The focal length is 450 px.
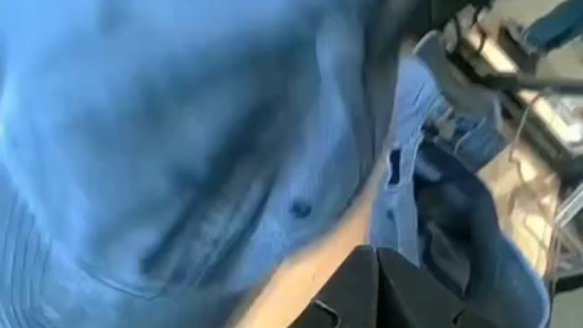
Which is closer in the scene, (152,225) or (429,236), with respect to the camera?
(152,225)

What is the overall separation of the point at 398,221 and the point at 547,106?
0.50 m

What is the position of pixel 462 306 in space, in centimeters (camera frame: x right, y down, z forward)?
(2.9, 2.4, 7.1)

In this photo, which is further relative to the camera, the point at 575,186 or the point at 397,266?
the point at 575,186

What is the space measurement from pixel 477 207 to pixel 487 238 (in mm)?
38

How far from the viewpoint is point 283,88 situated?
0.511 feet

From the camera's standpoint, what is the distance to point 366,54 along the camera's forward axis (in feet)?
0.52

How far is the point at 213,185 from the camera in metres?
0.15

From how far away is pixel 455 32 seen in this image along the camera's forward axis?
759 mm

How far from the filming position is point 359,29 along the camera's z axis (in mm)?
158

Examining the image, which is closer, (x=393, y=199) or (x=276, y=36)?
(x=276, y=36)

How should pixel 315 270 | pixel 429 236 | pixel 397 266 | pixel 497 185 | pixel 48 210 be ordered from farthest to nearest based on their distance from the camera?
pixel 497 185
pixel 429 236
pixel 315 270
pixel 48 210
pixel 397 266

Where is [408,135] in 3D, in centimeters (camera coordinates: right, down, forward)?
(12.2, -3.0, 46.1)

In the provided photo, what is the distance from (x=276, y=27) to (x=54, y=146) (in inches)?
3.10

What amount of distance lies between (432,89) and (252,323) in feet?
1.01

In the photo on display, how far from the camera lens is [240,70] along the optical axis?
15.1 centimetres

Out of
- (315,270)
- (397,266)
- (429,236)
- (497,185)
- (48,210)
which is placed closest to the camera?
(397,266)

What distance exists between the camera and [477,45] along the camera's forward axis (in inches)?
30.66

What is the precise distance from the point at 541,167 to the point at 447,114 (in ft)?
1.14

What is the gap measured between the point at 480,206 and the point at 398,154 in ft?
0.46

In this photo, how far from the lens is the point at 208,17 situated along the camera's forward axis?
148mm

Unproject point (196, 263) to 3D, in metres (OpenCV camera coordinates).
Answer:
(-0.031, 0.034, 0.154)

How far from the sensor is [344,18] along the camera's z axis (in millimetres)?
157
